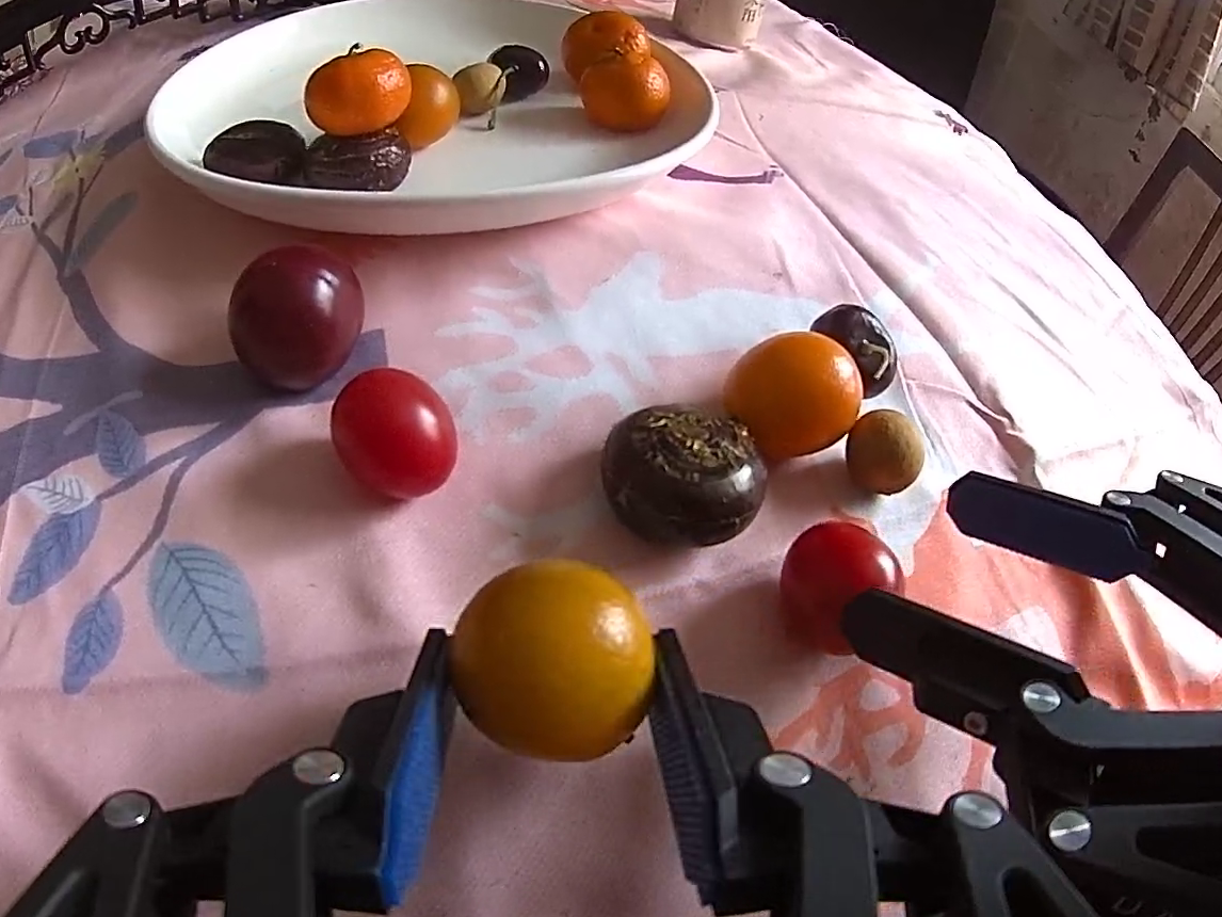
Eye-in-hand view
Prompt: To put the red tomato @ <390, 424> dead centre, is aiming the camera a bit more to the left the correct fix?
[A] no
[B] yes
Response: B

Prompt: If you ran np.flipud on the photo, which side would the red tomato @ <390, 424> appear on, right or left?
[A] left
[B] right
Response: A

